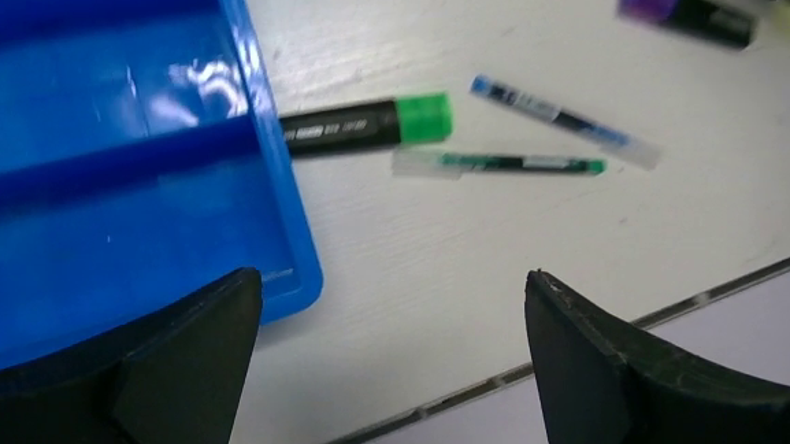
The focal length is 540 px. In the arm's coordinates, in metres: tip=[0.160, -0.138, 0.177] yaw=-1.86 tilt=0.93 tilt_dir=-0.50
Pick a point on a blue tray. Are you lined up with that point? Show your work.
Blue tray: pixel (138, 180)
Where the gripper would land, going straight down: (323, 254)
Offset right in the picture ≈ -0.099 m
Offset up in the picture ≈ 0.042 m
Picture right, in the arm's axes = (cos(yaw), sin(yaw)) = (cos(-1.86), sin(-1.86)) = (-0.285, -0.958)
Picture up, in the arm's axes = (-sin(yaw), cos(yaw)) = (0.958, -0.285)
Move = offset right * picture right + offset up * picture up = -0.099 * (-0.285, -0.958) + 0.042 * (0.958, -0.285) = (0.068, 0.083) m
Goal = tip + move = (0.160, -0.138) + (0.068, 0.083) = (0.228, -0.055) m
Distance to move = sqrt(0.068^2 + 0.083^2) = 0.107 m
Lined up (within 0.02 m)? 0.107 >= 0.02, so no
